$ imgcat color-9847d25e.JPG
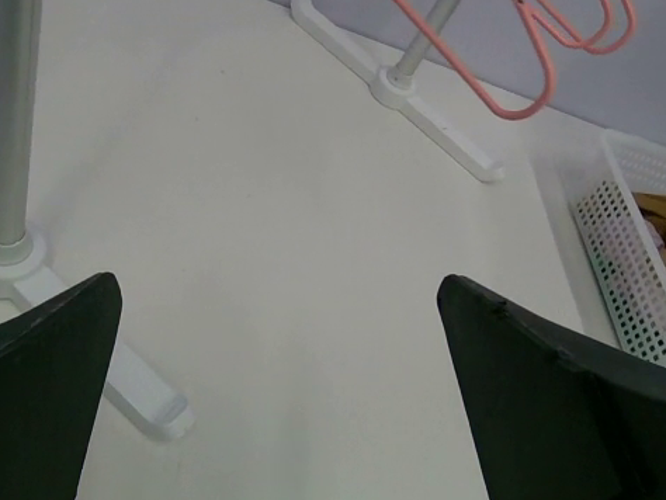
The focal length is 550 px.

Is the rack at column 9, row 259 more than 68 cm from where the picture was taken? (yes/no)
no
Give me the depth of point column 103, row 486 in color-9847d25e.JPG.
35.8 cm or so.
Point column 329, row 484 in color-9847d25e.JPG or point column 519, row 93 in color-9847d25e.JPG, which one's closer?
That's point column 329, row 484 in color-9847d25e.JPG.
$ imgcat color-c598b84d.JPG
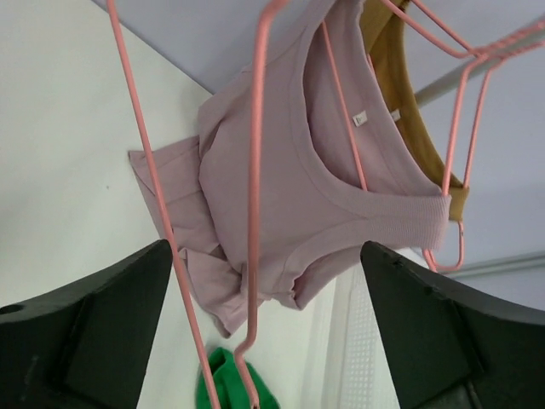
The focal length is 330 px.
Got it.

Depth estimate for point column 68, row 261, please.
About 40.8 cm.
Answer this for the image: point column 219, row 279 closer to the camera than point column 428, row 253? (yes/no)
no
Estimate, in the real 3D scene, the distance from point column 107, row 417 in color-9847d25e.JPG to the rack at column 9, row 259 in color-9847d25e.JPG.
13.3 cm
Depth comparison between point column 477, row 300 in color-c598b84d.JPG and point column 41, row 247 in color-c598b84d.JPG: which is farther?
That would be point column 41, row 247 in color-c598b84d.JPG.
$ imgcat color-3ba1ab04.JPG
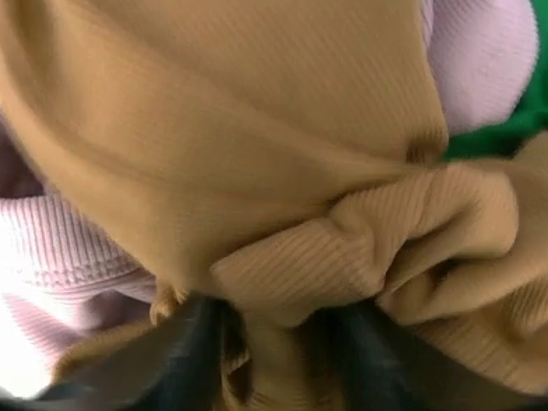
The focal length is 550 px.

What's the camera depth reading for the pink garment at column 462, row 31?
The pink garment at column 462, row 31 sits about 13.3 cm away.
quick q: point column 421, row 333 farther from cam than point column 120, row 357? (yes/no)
yes
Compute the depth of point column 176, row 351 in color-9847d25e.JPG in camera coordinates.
Looks like 42.7 cm.
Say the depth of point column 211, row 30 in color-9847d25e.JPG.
Estimated at 66.3 cm.
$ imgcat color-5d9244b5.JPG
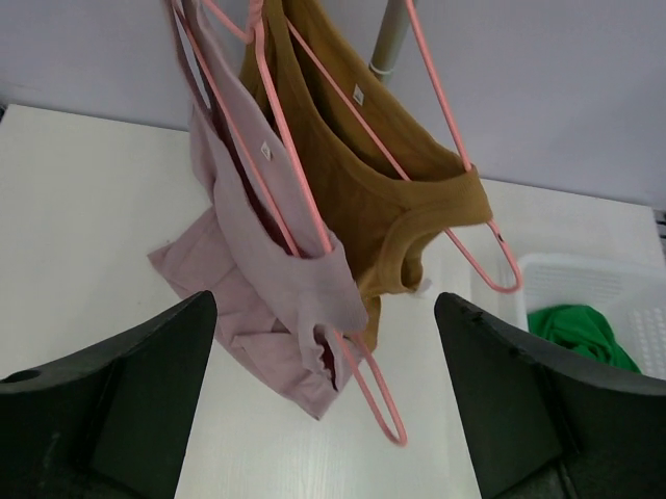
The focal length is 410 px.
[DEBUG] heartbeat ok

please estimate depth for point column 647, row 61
Roughly 47.3 cm.
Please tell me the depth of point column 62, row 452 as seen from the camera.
Its depth is about 6.5 cm.
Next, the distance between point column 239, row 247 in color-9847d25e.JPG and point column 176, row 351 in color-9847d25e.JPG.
11.9 cm or so.
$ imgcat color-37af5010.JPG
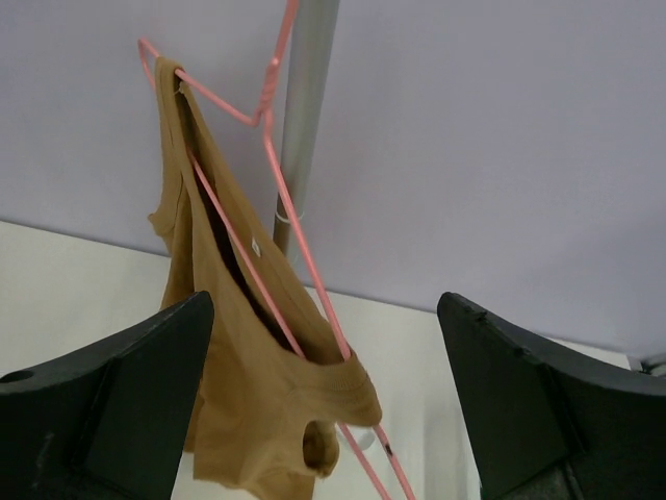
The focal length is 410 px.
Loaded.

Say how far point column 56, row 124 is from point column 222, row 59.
Around 21.7 cm.
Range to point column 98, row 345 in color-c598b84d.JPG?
8.7 cm.
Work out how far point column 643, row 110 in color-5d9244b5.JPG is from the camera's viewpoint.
54.6 cm or so.
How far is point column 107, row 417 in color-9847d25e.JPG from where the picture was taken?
That's 38.0 cm.
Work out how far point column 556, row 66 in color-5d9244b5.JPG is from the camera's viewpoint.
It's about 48.5 cm away.
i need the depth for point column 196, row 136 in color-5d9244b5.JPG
About 44.1 cm from the camera.
